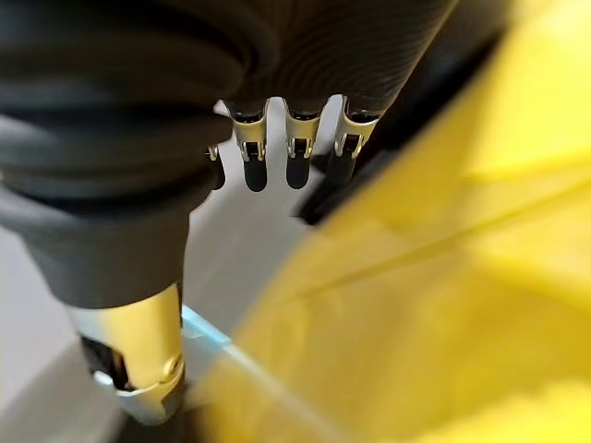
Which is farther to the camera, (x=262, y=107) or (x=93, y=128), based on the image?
(x=262, y=107)

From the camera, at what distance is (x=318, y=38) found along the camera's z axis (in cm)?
6.6

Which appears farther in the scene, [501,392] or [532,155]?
[532,155]

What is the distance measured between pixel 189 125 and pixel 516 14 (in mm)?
296

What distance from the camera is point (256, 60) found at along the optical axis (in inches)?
2.50

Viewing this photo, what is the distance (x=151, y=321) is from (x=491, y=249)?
23.7 centimetres

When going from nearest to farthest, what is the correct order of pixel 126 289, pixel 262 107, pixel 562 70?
pixel 126 289 < pixel 262 107 < pixel 562 70

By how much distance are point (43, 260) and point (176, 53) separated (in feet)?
0.17

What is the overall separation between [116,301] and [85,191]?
32mm

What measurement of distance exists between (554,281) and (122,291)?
0.769 ft

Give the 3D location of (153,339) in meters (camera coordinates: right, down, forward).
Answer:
(-0.038, 0.031, 0.087)

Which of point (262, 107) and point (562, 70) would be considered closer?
point (262, 107)

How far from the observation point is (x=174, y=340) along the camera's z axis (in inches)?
3.67

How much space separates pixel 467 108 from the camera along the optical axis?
25.8 centimetres

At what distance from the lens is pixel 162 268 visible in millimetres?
75

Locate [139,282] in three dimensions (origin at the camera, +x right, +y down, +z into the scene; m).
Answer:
(-0.036, 0.012, 0.074)

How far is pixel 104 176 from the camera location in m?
0.06

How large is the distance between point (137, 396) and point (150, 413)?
0.01 meters

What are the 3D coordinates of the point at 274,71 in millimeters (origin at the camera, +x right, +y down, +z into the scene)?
(-2, -42, 74)

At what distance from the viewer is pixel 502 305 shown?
191 millimetres

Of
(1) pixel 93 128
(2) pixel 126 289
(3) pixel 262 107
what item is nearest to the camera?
(1) pixel 93 128

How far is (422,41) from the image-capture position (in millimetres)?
72

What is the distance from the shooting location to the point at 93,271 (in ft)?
0.22
